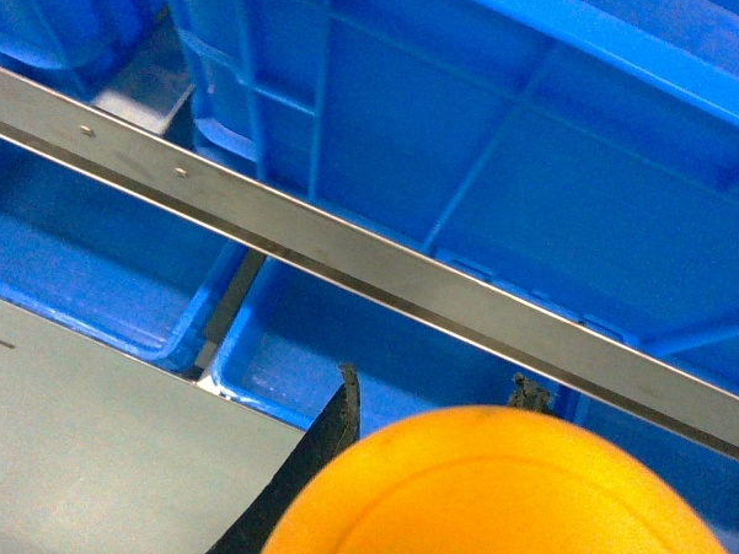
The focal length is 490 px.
Point x=379, y=468 sits 74mm from the camera.
The real-world distance between point x=449, y=245 and point x=231, y=173 is approximately 117mm.
The depth of point x=449, y=245 is 248mm.
Along the camera's viewing axis, point x=726, y=541 is 728mm out.
Point x=358, y=284 appears at a camera distance of 322mm.
Judging by eye, point x=539, y=315 is 261mm from the camera.
The segment joining point x=379, y=468 and point x=171, y=187 has a length of 271mm.
The range from the camera to point x=231, y=173 is 256mm.
